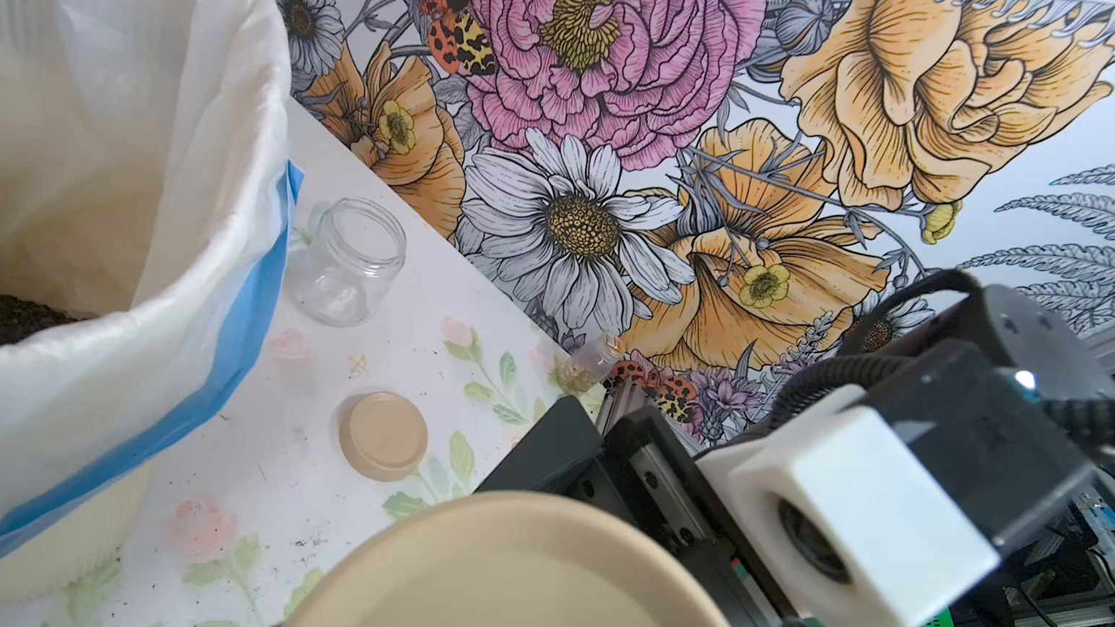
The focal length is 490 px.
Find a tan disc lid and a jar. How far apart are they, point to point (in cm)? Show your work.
Tan disc lid: pixel (384, 437), depth ≈ 47.0 cm
Jar: pixel (350, 261), depth ≈ 45.0 cm
Difference in the image plane ≈ 15.5 cm
Depth difference = 47.0 - 45.0 = 2.0 cm
Distance = √(difference in the image plane² + depth difference²) = √(15.5² + 2.0²) = 15.6 cm
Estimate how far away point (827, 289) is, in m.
0.625
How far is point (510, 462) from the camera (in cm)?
15.0
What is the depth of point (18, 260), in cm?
33.0
